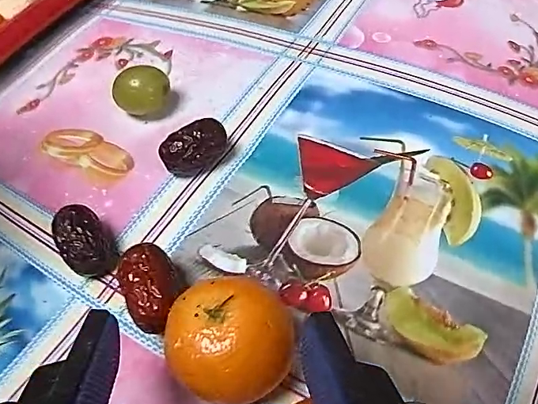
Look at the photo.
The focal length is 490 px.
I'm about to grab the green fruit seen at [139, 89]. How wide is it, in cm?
2.6cm
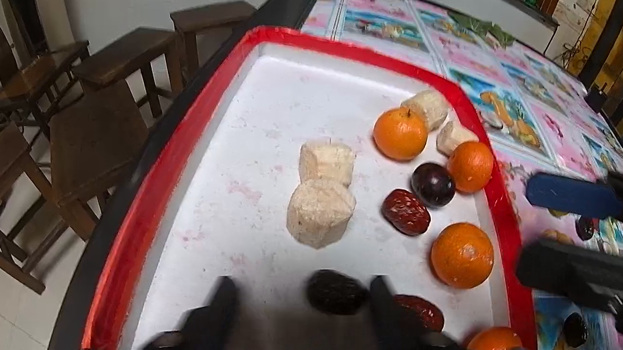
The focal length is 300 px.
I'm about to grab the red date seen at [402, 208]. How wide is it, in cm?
2.0cm
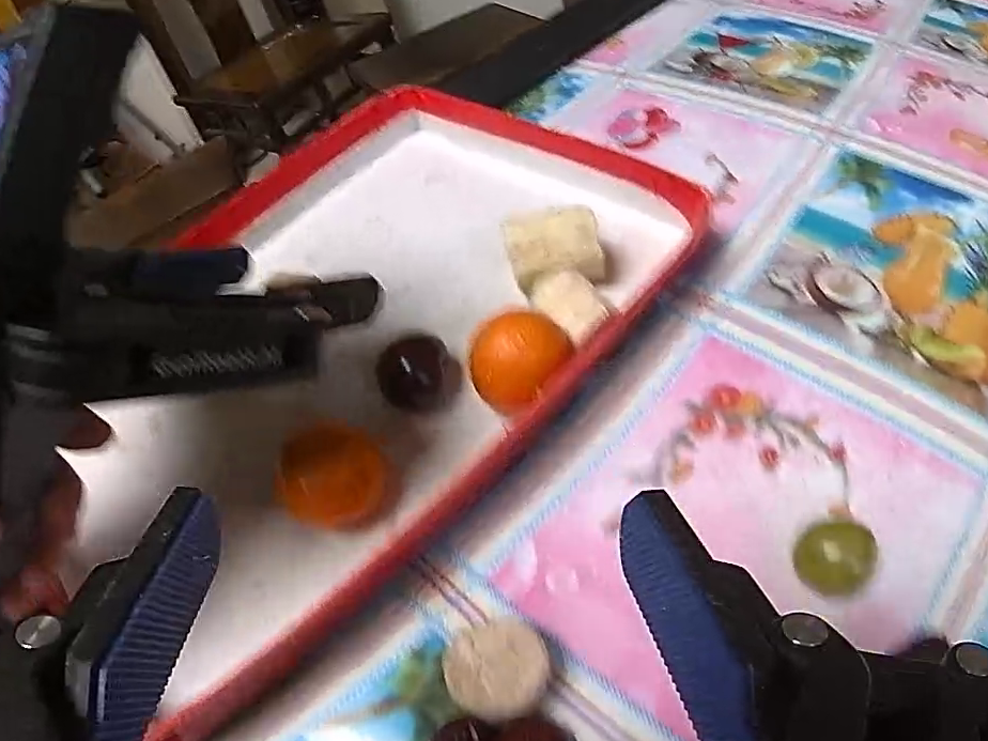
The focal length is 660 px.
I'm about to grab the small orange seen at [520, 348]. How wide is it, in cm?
3.5cm
